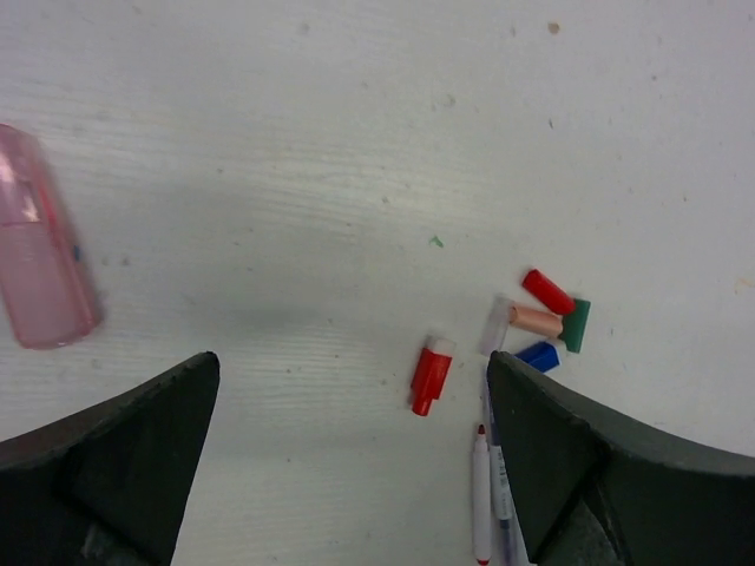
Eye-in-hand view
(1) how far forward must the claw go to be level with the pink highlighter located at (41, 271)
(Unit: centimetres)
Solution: 4.6 centimetres.
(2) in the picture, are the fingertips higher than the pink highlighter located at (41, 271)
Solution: Nope.
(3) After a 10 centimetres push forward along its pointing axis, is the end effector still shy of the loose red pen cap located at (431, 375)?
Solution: Nope.
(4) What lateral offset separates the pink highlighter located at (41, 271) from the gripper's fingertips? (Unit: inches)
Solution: Left 5.1 inches.
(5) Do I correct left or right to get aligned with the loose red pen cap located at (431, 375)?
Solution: Right.
